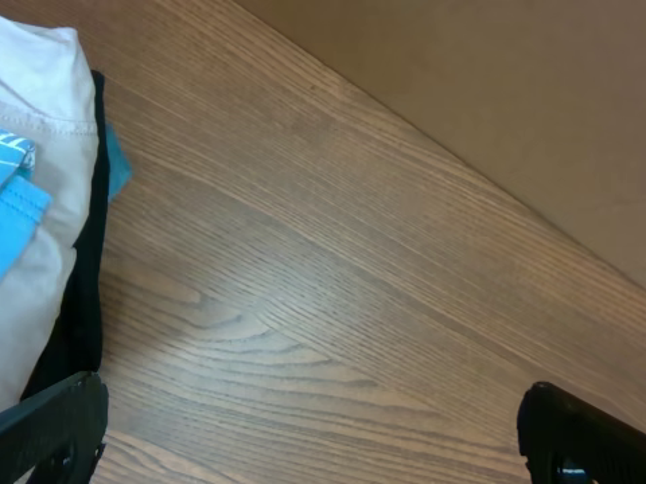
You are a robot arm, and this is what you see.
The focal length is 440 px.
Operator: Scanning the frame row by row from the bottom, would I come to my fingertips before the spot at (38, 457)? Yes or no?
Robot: no
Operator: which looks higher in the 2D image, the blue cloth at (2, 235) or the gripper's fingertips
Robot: the blue cloth at (2, 235)
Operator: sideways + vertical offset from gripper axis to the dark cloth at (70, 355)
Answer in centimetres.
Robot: 15.9 cm left, 11.8 cm down
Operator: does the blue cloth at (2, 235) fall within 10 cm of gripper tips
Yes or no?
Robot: no
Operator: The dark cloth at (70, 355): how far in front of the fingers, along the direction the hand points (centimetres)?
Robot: 15.0 cm
